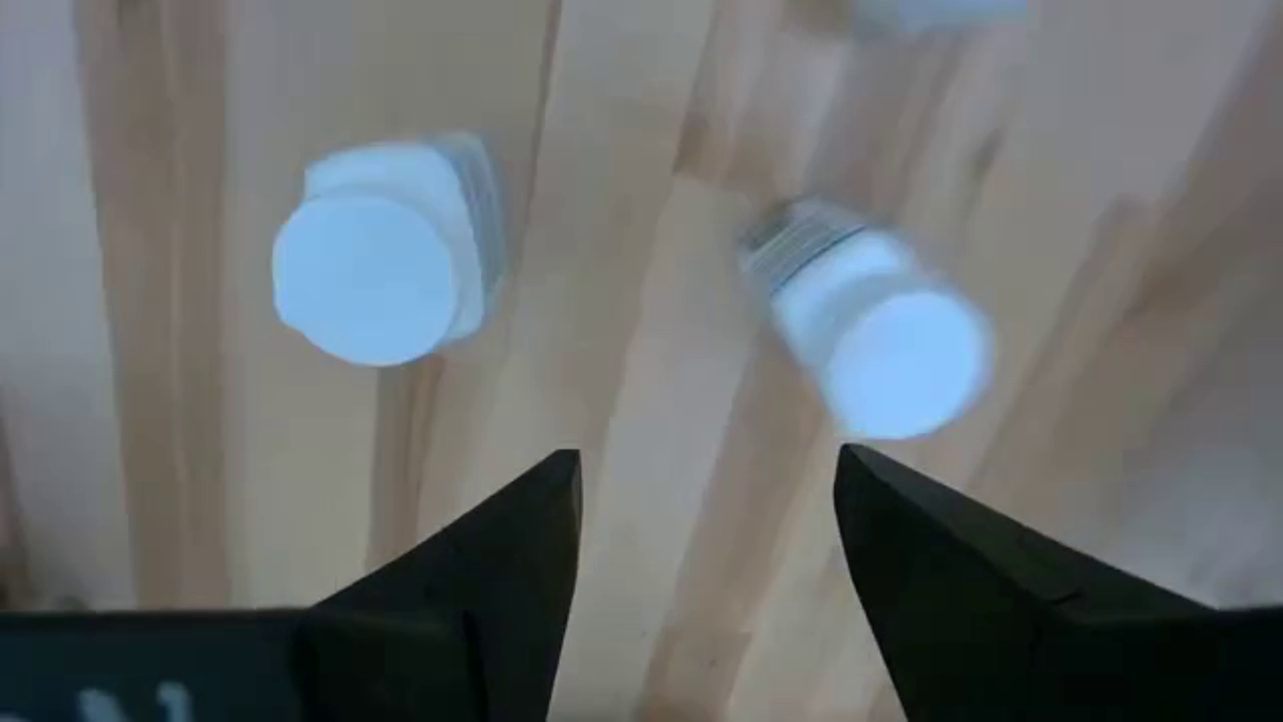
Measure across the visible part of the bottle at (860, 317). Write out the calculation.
True size ≈ 3.6 cm
Edges: (796, 359), (929, 273)
Size in pixels = sqrt((929 - 796)^2 + (359 - 273)^2) = 158 px
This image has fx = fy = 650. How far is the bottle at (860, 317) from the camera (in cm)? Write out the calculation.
Depth = focal length * true size / size in pixels = 650 * 3.6 / 158 = 14.8 cm
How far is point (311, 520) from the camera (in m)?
0.265
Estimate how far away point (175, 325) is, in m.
0.223
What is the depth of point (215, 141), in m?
0.198
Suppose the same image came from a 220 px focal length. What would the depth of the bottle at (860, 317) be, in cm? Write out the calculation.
Depth = focal length * true size / size in pixels = 220 * 3.6 / 158 = 5.0 cm
